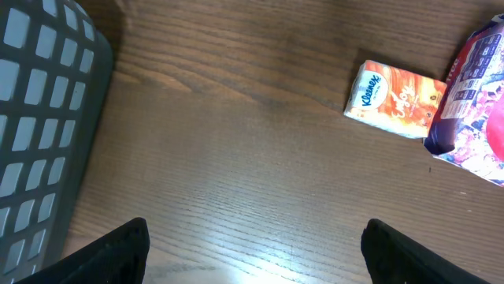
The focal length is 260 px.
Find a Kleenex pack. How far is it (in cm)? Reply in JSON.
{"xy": [398, 99], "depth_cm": 22.9}
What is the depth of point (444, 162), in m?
0.252
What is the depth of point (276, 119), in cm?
27.1
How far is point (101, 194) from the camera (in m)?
0.292
